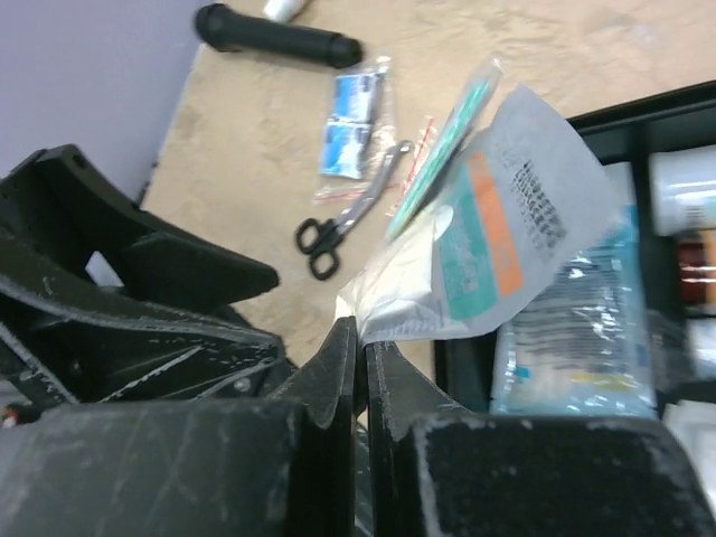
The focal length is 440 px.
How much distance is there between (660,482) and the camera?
3.0cm

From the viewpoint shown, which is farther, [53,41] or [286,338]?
[53,41]

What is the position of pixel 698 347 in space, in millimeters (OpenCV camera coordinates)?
(166, 36, 218)

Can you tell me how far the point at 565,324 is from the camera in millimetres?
269

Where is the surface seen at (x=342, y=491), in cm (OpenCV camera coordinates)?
(-0.3, 3.1, 6.2)

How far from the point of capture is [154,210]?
57.8 centimetres

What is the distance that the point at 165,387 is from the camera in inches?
7.30

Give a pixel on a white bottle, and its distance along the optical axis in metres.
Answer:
[685, 190], 0.218 metres

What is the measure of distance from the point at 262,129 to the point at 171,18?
250mm

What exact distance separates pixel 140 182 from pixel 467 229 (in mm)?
642

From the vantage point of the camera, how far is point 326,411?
7.2cm

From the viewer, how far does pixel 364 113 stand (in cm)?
38.9

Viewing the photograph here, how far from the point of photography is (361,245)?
38.7 centimetres

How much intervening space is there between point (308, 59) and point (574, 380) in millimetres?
361

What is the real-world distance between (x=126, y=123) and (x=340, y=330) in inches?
24.08

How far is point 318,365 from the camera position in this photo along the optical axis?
9.9 centimetres

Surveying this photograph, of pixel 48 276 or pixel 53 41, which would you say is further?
pixel 53 41
